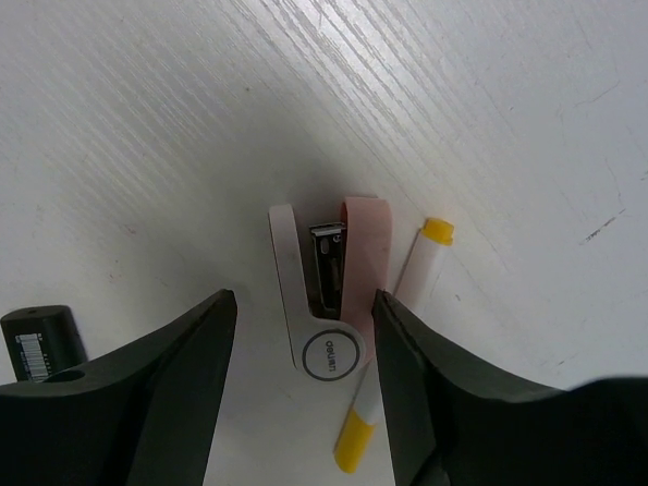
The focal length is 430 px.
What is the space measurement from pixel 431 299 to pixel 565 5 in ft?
0.37

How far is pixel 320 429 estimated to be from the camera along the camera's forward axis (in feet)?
0.64

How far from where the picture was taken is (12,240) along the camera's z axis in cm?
15.8

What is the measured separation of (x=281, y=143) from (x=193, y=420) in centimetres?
9.5

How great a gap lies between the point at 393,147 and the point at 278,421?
0.13 meters

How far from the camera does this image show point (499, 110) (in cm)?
15.3

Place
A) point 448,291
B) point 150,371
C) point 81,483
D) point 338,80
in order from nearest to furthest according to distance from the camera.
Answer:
point 81,483 → point 150,371 → point 338,80 → point 448,291

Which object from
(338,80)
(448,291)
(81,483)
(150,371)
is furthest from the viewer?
(448,291)

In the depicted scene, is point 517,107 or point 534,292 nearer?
point 517,107

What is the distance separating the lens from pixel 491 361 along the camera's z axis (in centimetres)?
18.9

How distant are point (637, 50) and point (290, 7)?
0.12 m

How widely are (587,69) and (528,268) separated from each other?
7.6 centimetres

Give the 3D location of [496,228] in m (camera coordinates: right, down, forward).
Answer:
(0.068, -0.006, 0.168)

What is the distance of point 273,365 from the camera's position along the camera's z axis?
183 millimetres

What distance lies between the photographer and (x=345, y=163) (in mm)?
156

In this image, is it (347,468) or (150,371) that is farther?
(347,468)

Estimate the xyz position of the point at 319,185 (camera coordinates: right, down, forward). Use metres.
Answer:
(-0.002, -0.021, 0.158)

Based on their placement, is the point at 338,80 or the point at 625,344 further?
the point at 625,344

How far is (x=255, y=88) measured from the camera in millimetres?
146

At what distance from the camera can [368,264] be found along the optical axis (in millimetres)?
149

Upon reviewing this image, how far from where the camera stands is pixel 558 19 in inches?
5.68

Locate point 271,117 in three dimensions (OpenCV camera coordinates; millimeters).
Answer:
(-18, -44, 149)

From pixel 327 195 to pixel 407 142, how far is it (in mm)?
35
